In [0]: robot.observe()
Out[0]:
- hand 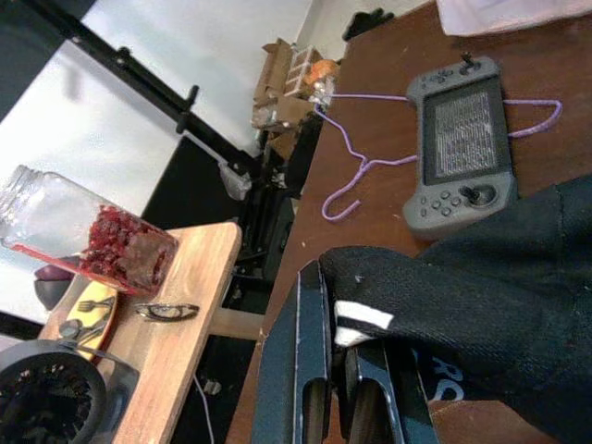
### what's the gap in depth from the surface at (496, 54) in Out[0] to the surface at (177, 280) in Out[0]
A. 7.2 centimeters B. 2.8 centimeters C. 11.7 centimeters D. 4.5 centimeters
C.

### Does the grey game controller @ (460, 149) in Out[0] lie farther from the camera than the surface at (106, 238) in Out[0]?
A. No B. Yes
A.

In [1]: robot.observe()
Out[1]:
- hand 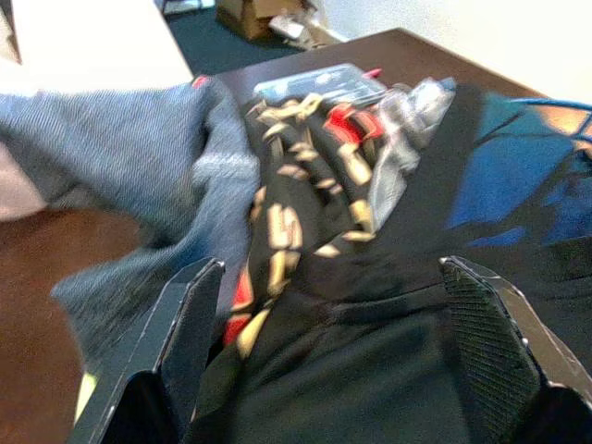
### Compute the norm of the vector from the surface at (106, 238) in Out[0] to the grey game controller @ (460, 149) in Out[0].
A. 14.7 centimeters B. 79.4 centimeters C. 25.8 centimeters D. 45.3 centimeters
D.

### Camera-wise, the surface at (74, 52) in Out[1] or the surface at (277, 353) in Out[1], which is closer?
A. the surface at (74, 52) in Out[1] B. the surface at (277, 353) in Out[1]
B.

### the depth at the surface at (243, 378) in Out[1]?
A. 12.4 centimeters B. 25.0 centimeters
A.

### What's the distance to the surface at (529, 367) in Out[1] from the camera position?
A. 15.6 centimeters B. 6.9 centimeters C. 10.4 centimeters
B.

